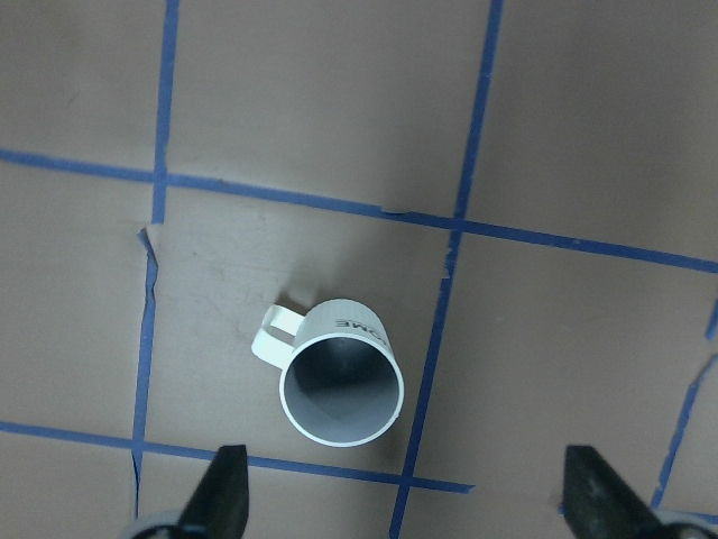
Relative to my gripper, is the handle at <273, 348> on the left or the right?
Left, judging by the image.

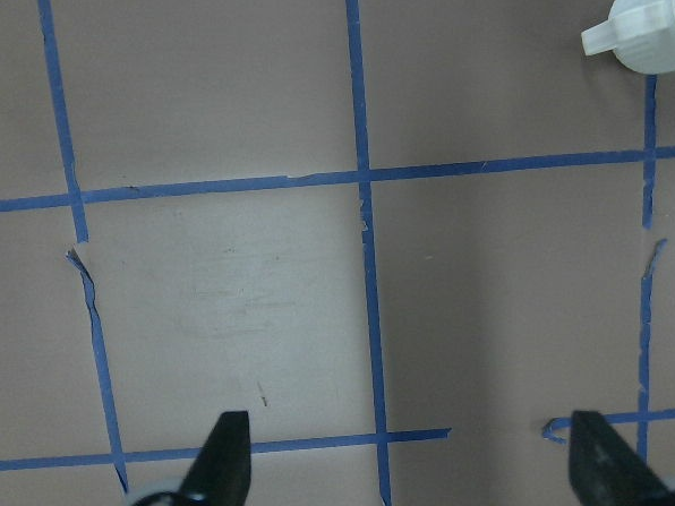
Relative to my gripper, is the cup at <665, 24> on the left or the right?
Right, judging by the image.

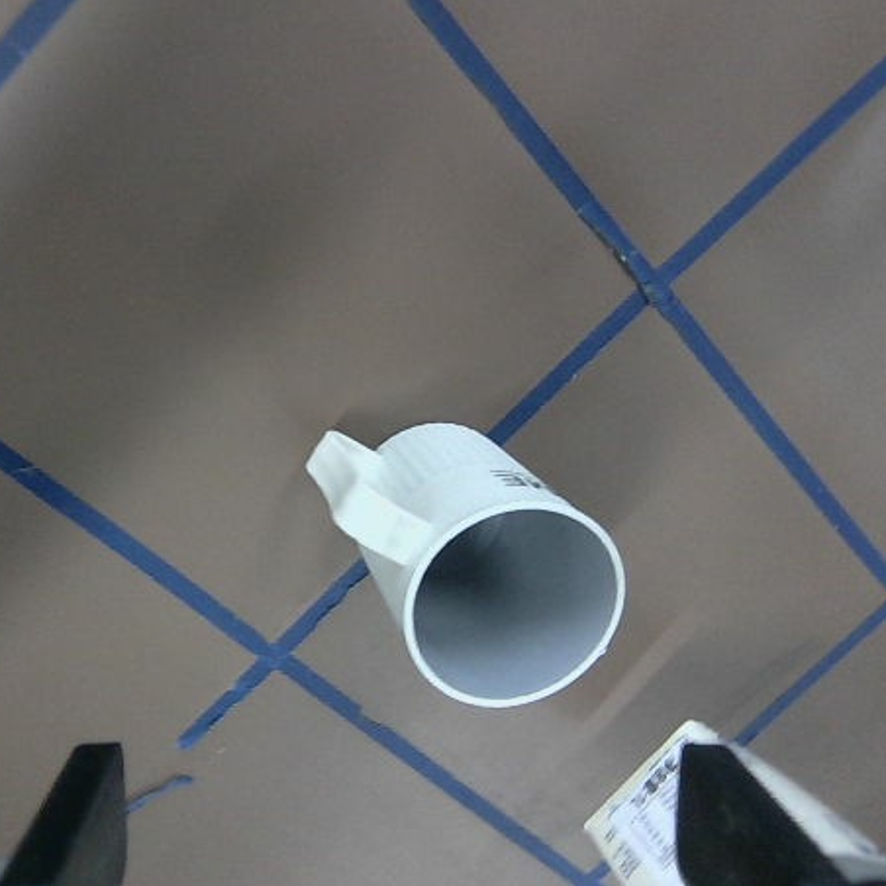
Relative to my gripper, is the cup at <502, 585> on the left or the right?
Right, judging by the image.

